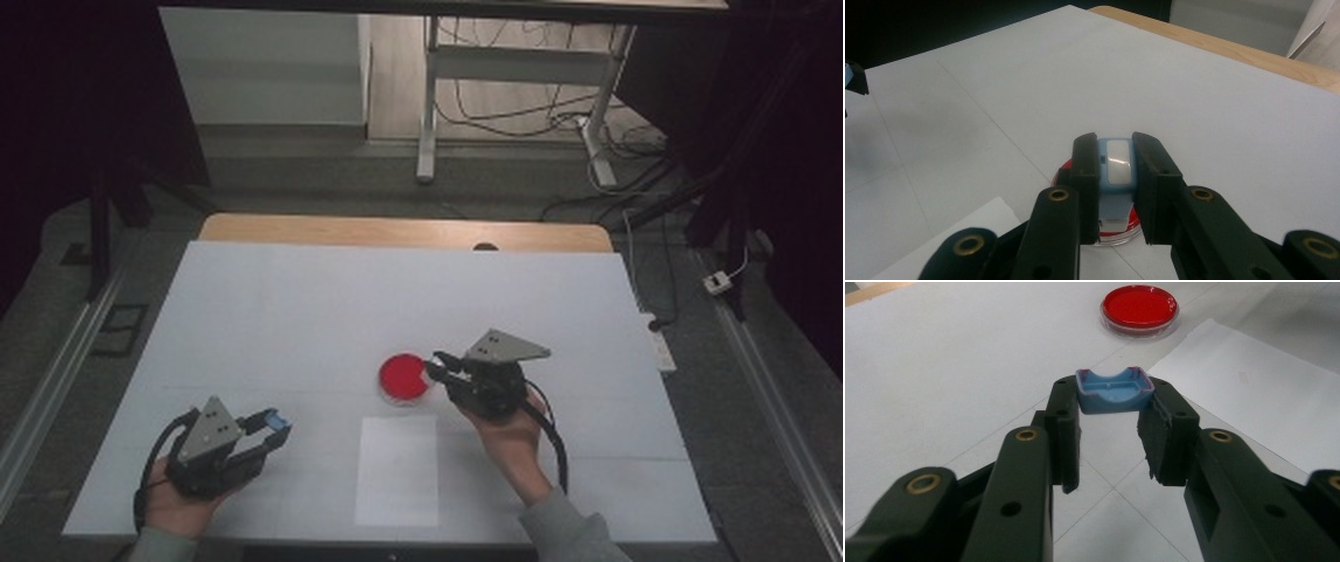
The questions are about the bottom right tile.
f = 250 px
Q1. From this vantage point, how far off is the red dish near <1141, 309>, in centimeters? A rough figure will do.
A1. 26cm.

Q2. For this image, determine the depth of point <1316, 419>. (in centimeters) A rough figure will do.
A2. 19cm.

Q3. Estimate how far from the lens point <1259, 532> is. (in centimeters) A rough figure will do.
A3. 5cm.

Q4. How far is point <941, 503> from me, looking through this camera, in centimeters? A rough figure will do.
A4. 6cm.

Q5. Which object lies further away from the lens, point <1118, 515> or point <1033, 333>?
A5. Point <1033, 333>.

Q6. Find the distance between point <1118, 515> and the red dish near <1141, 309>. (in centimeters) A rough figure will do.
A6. 20cm.

